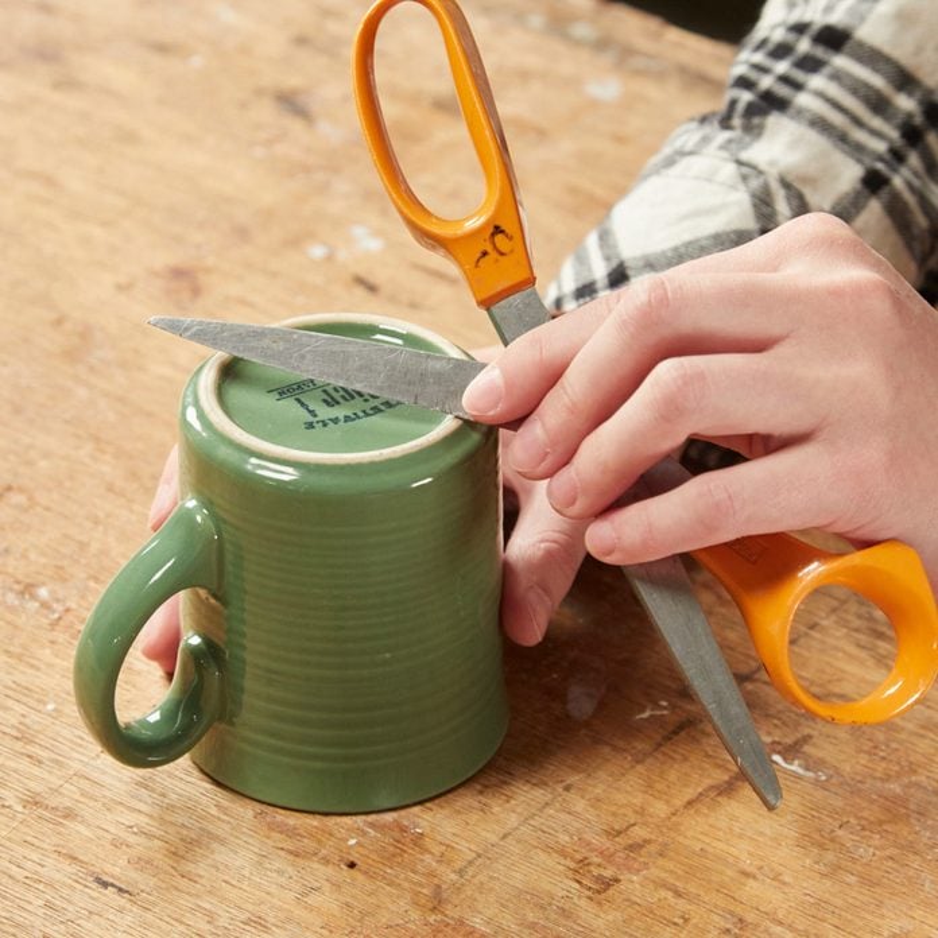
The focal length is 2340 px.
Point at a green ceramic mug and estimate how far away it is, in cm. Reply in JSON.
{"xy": [317, 593], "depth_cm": 58.1}
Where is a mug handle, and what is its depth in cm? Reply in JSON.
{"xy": [123, 626], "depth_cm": 57.9}
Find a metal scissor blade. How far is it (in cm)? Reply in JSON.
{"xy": [698, 644], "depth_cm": 59.6}
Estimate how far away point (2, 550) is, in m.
0.690
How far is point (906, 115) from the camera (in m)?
0.802
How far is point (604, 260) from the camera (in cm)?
77.7
